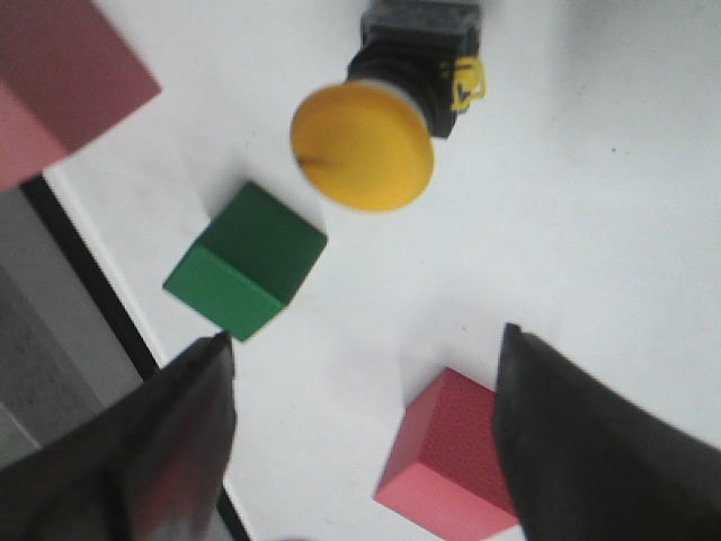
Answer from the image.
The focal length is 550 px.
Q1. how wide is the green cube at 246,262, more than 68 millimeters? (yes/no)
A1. No

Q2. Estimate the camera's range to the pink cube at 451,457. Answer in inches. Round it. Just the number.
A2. 10

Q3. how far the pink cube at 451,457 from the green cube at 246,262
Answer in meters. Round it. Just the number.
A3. 0.13

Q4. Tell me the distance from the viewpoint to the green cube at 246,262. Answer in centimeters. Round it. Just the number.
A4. 23

